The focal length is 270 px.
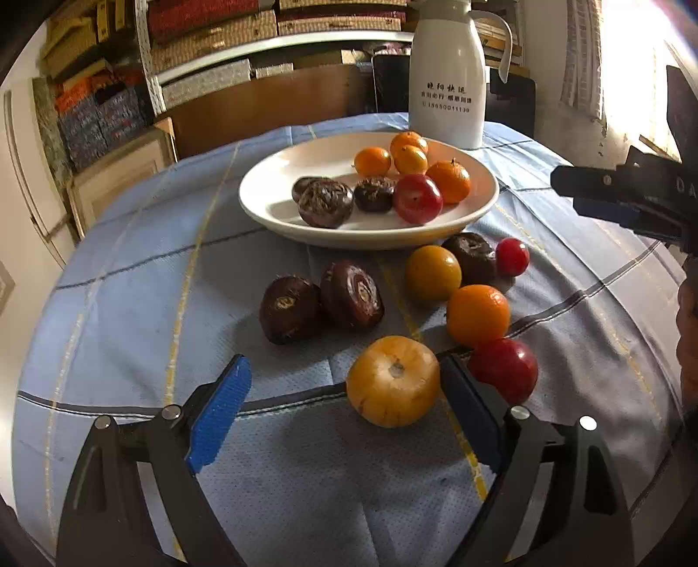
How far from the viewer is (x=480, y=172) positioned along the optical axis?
23.8cm

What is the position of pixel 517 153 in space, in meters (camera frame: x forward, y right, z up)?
(0.368, 0.312, 0.243)

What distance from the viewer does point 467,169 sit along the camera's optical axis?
26.0cm

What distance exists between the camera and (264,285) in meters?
0.190

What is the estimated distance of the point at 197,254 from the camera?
22.6 centimetres

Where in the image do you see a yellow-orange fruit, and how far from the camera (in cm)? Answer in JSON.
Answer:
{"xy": [393, 380], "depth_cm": 10.2}

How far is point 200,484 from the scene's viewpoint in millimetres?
95

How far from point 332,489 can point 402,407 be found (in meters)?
0.053

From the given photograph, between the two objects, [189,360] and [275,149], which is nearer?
[189,360]

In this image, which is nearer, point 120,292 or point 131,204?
point 120,292

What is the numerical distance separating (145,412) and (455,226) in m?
0.237

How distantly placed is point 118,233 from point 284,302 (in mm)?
340

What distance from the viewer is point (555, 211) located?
241 millimetres

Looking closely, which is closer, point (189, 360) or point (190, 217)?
point (189, 360)

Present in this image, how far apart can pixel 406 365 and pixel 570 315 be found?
0.148 metres

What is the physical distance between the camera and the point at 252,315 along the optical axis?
17.2cm

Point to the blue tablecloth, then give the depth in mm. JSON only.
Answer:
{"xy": [131, 271], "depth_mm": 221}

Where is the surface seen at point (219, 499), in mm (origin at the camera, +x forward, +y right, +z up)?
(91, -62, -105)

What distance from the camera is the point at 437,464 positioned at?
0.328 ft
